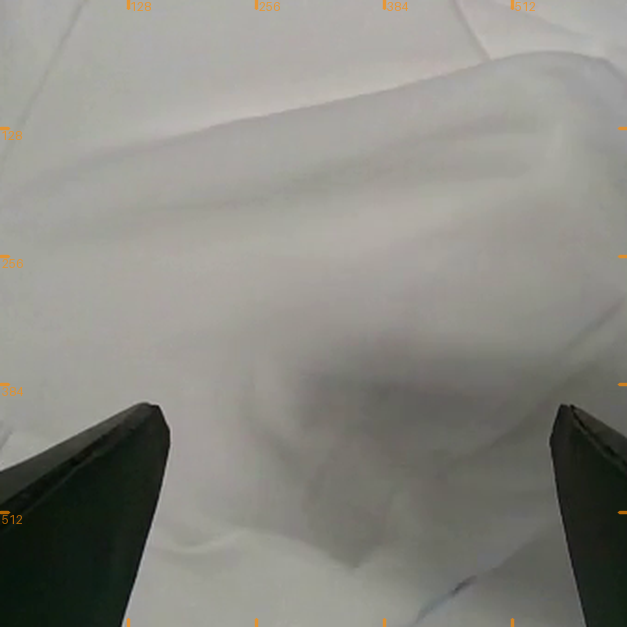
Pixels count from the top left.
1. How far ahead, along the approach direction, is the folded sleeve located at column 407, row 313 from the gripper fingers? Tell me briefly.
Roughly 6.5cm.
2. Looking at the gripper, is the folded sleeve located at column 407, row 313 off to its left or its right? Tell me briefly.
Right!
